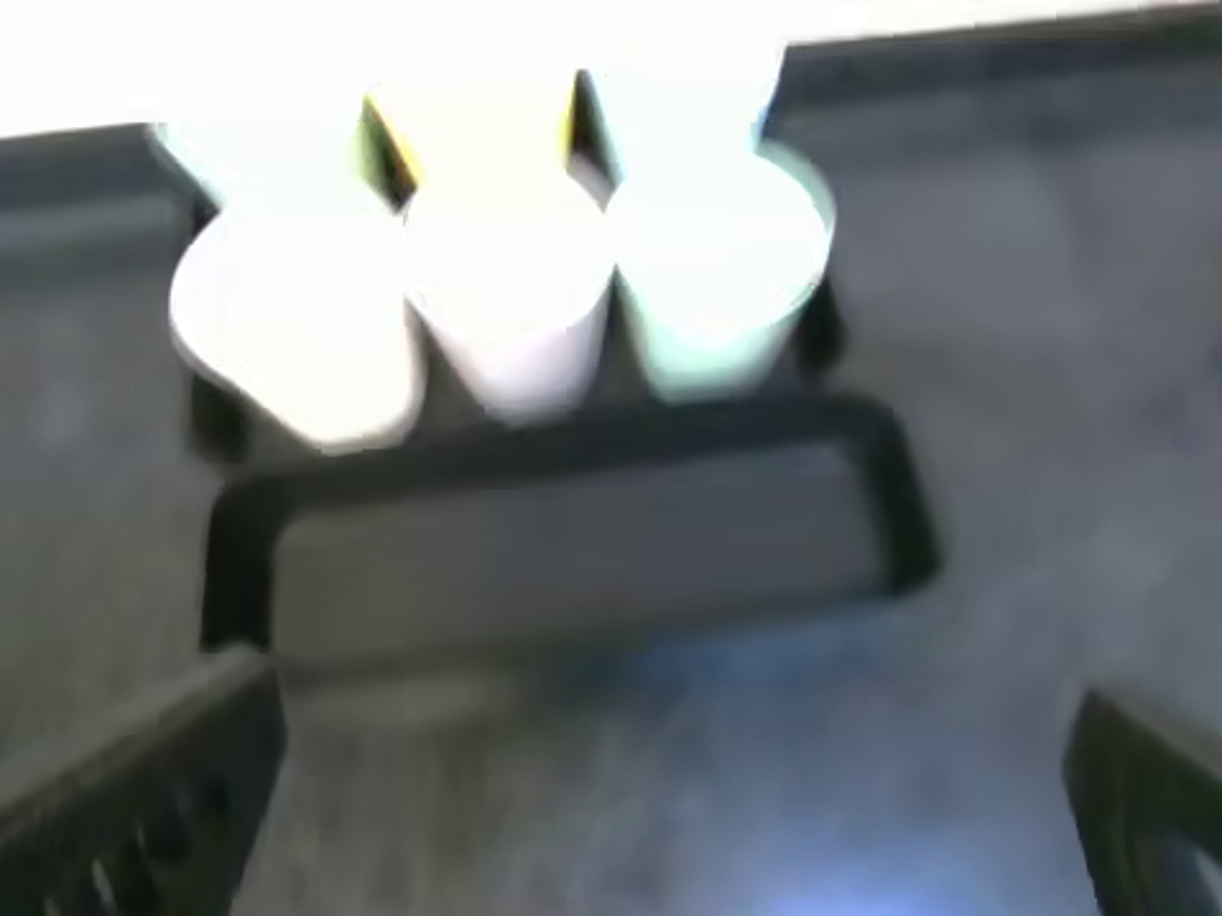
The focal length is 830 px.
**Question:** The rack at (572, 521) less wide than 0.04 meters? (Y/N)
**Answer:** N

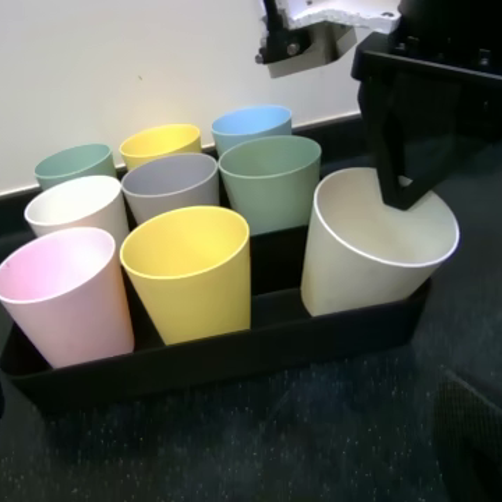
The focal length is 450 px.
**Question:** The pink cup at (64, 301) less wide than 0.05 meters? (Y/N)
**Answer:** N

